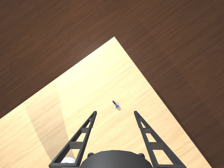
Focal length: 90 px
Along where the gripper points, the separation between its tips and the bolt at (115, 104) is 17.6 cm.
